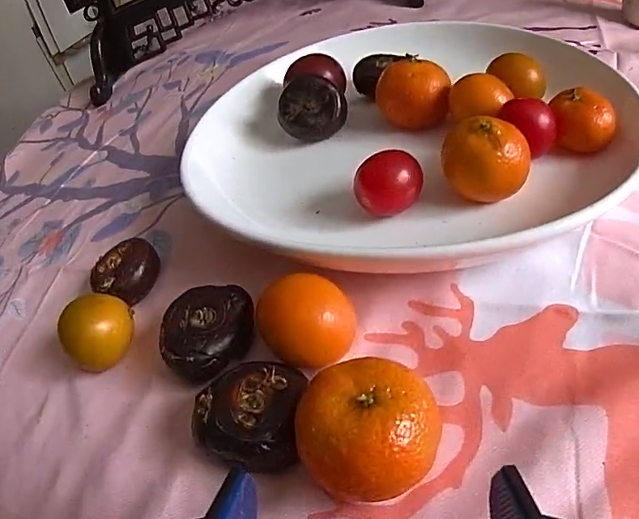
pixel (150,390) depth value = 0.204 m
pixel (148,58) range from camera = 0.584 m
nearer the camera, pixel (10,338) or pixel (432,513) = pixel (432,513)
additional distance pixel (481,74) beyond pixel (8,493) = 0.067 m
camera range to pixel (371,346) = 0.191 m
